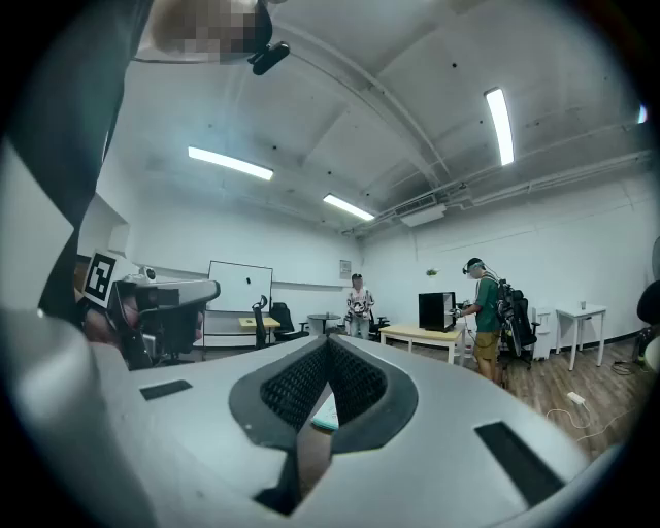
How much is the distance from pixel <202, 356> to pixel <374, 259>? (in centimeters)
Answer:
477.5cm
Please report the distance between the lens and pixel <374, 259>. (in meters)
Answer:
4.597m
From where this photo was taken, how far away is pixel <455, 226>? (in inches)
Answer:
111.2in
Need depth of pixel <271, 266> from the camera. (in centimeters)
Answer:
337.8cm
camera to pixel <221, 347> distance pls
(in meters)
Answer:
2.497m
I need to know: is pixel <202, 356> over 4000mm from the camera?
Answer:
no
